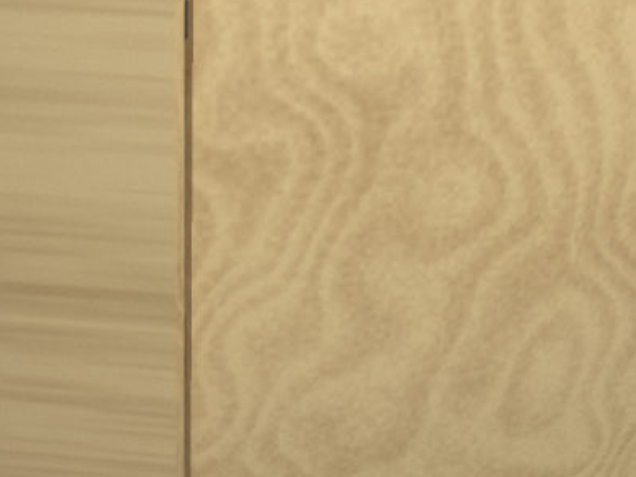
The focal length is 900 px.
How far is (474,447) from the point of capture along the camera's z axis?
1.128ft

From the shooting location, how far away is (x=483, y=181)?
0.966 feet

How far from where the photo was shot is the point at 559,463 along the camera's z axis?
363mm

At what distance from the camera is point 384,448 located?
32.9 cm

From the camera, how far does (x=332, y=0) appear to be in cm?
25.1

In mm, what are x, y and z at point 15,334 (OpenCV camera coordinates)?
(-91, 29, 272)

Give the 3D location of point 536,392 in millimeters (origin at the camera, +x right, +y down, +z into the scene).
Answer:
(82, 57, 343)

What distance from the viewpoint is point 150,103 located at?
0.240 m

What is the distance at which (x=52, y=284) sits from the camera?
0.866ft

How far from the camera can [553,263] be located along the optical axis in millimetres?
319

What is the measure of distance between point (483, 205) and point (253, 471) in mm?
119

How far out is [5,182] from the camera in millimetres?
251

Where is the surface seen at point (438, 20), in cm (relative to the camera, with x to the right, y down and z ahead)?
(3.6, -6.4, 26.5)
